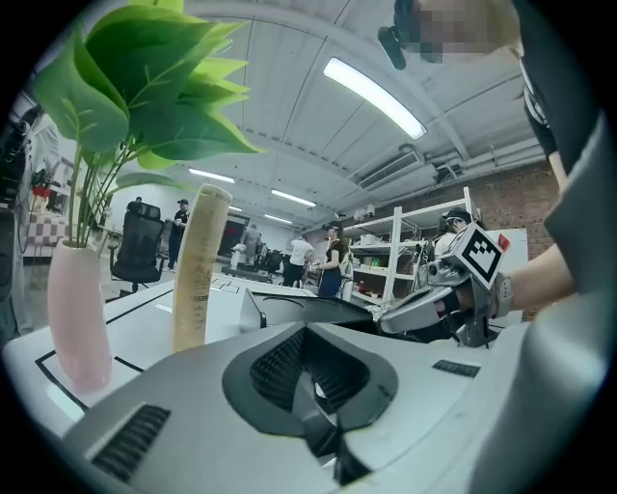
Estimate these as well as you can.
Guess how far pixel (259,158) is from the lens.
Close to 115.8 in.
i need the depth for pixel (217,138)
It's roughly 3.2 in from the lens.
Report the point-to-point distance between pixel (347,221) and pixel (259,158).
Around 122.4 in, point to point.
